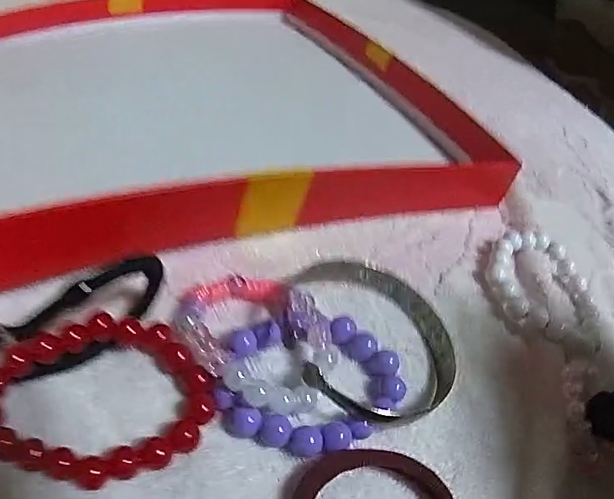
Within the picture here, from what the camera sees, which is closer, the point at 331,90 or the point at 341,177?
the point at 341,177

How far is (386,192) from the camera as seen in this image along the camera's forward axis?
0.214m

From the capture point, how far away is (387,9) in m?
0.567

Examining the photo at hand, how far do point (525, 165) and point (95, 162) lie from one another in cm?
26.5

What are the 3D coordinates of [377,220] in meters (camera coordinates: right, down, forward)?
(0.030, -0.013, 0.224)

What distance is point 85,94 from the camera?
25.6 centimetres

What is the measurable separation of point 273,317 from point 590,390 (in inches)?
5.30

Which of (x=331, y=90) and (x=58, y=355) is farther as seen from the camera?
(x=331, y=90)

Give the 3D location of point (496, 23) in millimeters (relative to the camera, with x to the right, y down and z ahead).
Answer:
(362, -460, 889)

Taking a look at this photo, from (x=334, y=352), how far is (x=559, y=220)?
189 mm

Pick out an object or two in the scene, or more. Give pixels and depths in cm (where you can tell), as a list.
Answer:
- silver bangle [422, 330]
- white bead bracelet [527, 283]
- shallow red box lid [116, 228]: 16.3 cm
- red bead bracelet [91, 401]
- black hair tie [97, 300]
- purple bead bracelet [276, 430]

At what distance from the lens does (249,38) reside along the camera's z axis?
354 millimetres

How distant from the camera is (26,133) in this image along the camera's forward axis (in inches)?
8.75

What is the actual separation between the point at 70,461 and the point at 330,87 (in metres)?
0.264

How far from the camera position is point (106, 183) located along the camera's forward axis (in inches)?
7.85

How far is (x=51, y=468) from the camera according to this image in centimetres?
11.6

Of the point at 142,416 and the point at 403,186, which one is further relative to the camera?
the point at 403,186

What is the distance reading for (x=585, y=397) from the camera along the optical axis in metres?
0.183
